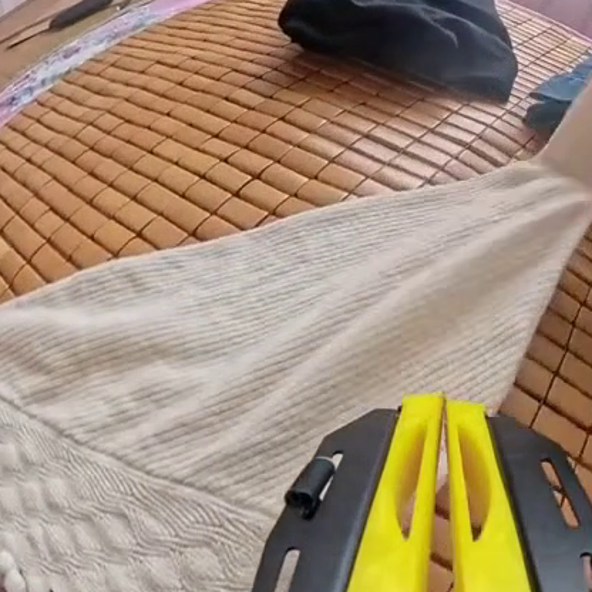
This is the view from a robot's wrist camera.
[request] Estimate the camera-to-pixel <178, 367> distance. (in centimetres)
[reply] About 27.0 cm from the camera.
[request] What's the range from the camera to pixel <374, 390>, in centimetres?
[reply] Roughly 25.1 cm.
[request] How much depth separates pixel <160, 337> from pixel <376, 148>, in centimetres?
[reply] It's 10.2 cm farther away.
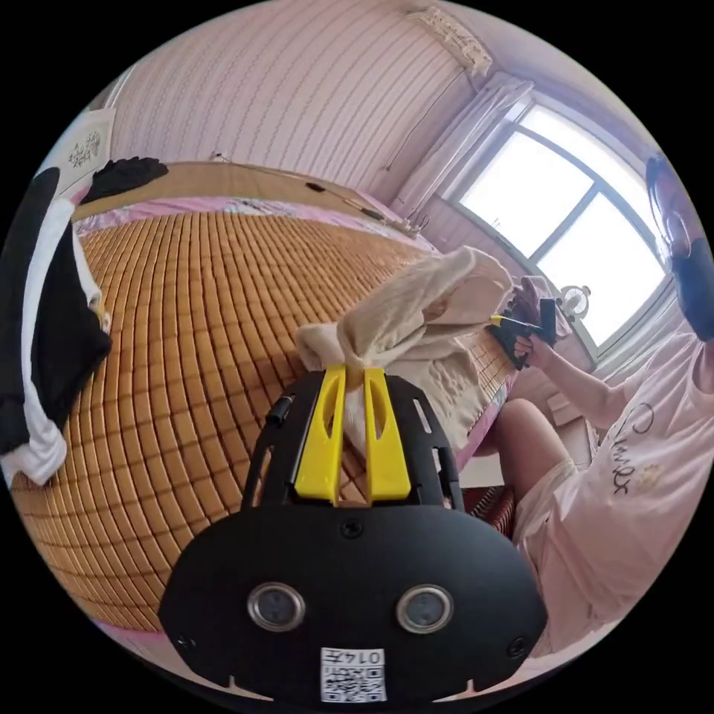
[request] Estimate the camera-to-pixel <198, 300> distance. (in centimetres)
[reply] About 29.7 cm from the camera.
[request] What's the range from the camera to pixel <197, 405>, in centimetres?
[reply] Roughly 21.7 cm.
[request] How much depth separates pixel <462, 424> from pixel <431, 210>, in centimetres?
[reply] It's 143.6 cm farther away.
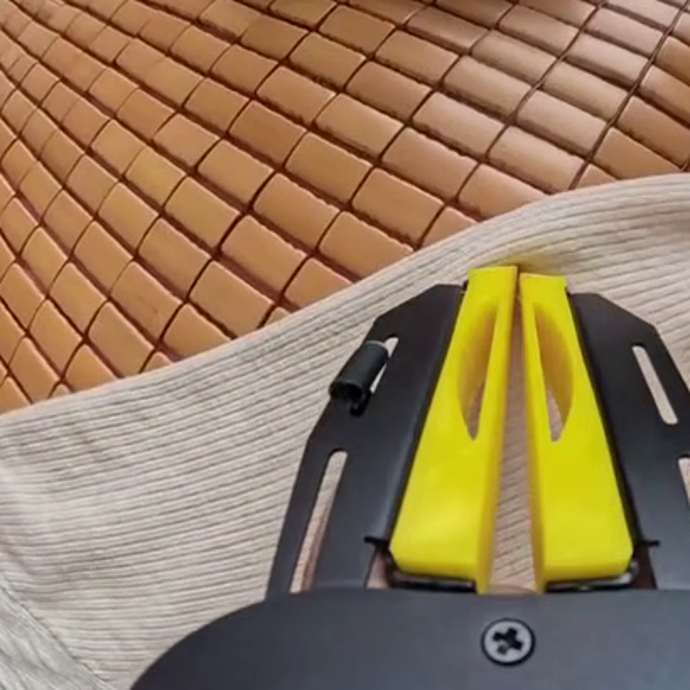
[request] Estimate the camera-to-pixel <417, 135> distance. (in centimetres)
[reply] About 21.4 cm from the camera.
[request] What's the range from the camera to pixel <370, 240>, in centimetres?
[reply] Roughly 21.2 cm.
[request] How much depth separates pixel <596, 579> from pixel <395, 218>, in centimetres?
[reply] It's 15.2 cm farther away.
